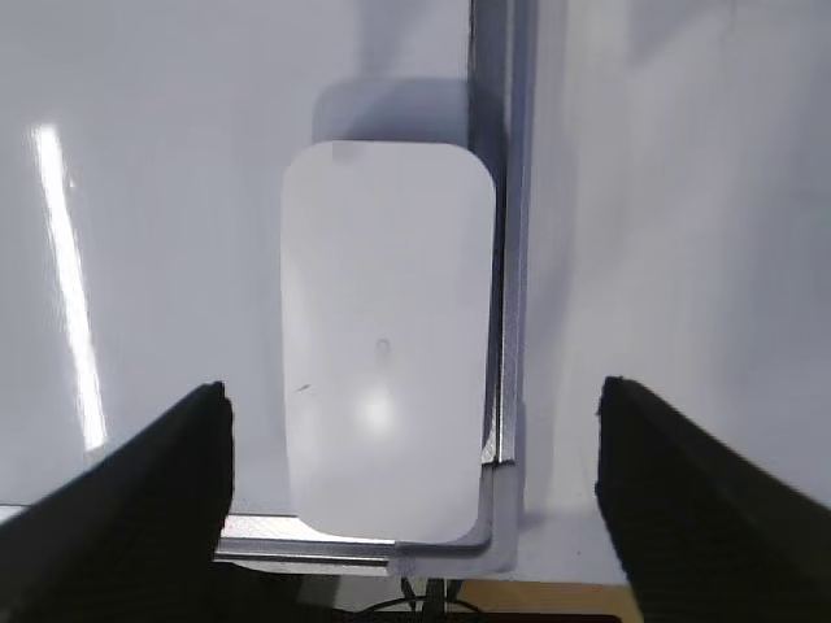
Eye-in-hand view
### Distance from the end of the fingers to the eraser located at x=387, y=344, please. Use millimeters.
73 mm

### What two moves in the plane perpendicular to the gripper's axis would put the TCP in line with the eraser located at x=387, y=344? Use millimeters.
6 mm to the left, 22 mm down

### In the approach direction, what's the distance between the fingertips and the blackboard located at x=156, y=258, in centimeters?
11.7 cm

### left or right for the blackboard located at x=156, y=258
left

